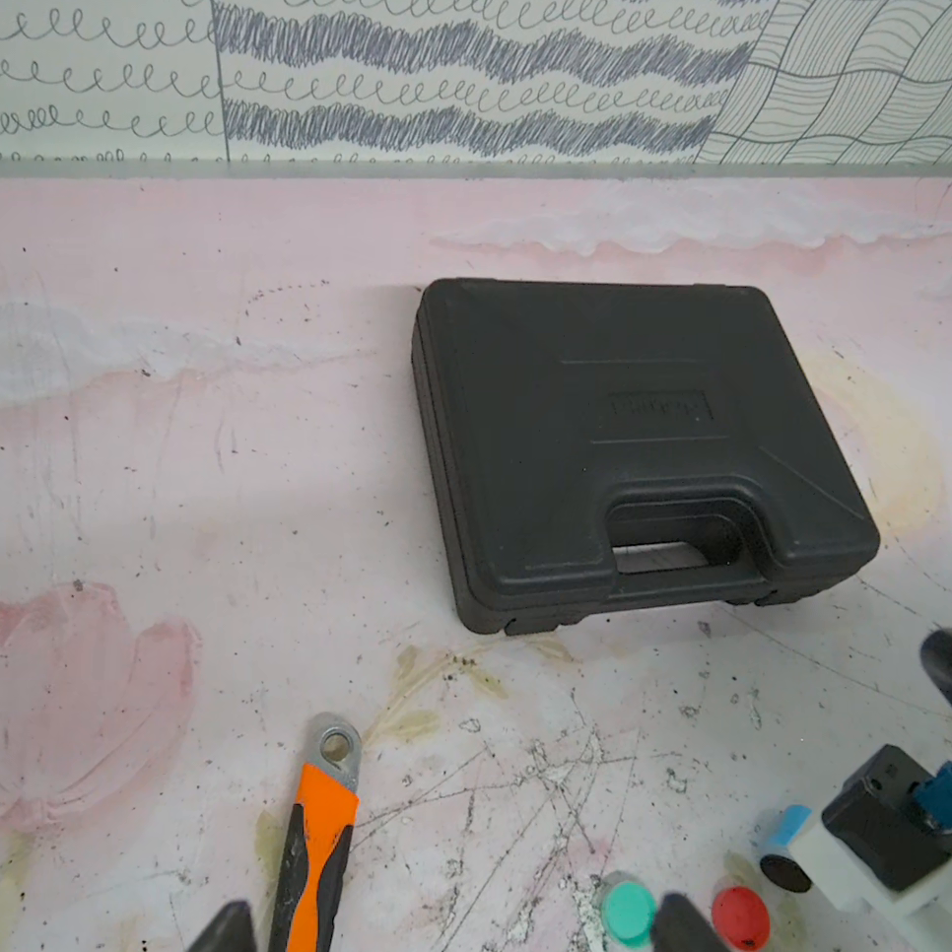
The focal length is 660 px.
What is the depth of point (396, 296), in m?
0.45
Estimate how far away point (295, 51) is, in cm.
44.4
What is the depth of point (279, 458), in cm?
38.0
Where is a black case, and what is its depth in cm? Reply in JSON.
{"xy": [623, 419], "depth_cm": 35.6}
